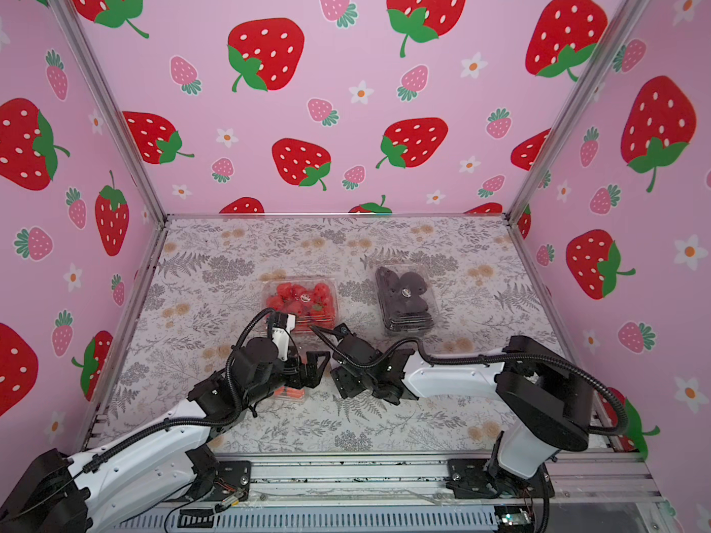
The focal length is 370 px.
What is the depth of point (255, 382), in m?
0.625
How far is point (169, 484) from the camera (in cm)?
58.9
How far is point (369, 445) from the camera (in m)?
0.800
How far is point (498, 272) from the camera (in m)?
1.102
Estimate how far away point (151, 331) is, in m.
0.980
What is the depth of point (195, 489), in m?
0.652
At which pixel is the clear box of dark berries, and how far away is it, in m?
(407, 305), 0.956 m
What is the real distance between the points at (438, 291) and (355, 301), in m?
0.240
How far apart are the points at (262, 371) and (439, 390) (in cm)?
28.8
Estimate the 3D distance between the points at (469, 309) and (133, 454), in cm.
85.6
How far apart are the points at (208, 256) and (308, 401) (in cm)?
53.9
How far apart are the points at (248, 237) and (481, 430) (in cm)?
82.1
